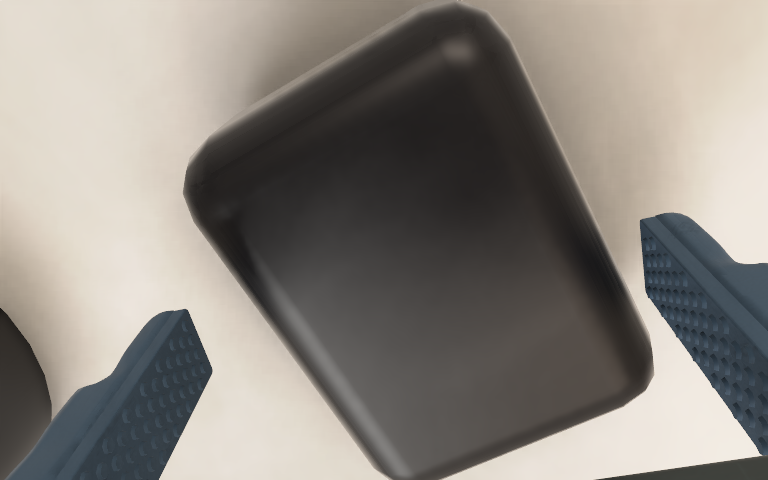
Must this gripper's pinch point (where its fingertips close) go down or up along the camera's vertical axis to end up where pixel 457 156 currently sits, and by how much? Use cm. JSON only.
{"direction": "up", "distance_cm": 3.2}

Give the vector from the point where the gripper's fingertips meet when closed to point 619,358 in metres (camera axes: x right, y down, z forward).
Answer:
(0.048, 0.013, -0.008)

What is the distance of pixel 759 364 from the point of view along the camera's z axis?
92mm

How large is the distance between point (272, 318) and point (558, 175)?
0.238 ft

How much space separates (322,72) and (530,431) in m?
0.099

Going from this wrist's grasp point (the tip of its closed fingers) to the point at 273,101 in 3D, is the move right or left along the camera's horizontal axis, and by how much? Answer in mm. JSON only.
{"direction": "left", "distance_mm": 31}

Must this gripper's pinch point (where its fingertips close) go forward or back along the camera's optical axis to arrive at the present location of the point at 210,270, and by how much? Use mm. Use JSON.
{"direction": "forward", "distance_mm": 44}

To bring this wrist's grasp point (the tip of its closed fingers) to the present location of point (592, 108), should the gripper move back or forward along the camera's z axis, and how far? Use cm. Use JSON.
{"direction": "forward", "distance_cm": 2.0}

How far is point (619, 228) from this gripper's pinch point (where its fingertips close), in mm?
75

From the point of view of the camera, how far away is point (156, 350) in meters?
0.138

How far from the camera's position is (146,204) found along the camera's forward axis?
187 mm

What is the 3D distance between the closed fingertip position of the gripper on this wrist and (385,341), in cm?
1.4

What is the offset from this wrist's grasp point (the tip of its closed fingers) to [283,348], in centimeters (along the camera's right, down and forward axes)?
(-4.0, 2.2, 5.4)

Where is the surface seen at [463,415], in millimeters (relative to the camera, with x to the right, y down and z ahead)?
(19, 43, 150)

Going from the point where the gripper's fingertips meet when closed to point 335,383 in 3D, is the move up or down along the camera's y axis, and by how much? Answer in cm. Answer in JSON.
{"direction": "down", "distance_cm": 2.0}

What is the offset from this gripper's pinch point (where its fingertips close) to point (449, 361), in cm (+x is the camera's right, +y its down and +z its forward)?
(0.9, 1.4, -0.8)

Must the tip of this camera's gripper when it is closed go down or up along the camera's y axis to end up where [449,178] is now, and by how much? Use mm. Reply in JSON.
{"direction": "up", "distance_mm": 27}

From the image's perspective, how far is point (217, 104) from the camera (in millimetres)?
175

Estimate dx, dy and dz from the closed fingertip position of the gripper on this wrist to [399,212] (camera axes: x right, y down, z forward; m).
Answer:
(-0.003, -0.021, -0.022)

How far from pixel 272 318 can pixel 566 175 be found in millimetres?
74
